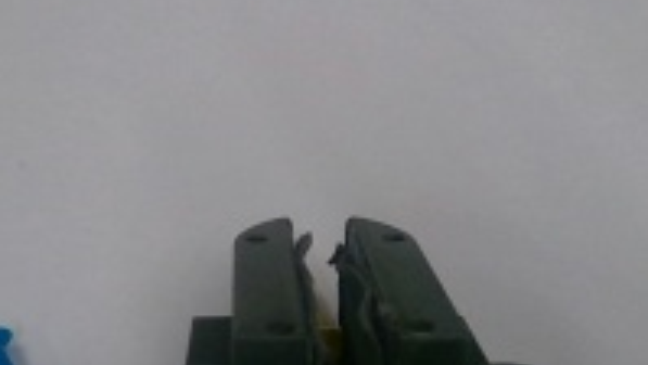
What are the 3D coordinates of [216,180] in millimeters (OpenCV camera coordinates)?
(-20, 0, 127)

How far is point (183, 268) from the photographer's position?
11.7 centimetres

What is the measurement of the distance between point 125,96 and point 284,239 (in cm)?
6.1

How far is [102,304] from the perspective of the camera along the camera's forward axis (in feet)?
0.368

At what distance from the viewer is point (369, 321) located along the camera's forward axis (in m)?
0.080

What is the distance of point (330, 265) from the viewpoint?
99mm

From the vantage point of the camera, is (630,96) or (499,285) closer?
(499,285)

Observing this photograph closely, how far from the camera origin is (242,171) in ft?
0.421

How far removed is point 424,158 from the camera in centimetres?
13.2

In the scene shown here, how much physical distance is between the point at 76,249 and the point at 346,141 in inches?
2.06

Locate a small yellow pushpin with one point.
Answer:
(324, 321)

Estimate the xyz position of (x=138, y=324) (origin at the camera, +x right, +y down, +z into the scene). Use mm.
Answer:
(-30, 23, 111)

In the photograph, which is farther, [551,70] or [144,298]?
[551,70]

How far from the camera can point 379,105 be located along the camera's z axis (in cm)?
13.8

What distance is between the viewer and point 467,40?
0.487 feet

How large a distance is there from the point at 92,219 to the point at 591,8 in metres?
0.110

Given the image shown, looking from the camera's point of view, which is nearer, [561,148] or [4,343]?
[4,343]

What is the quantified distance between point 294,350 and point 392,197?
0.059 m
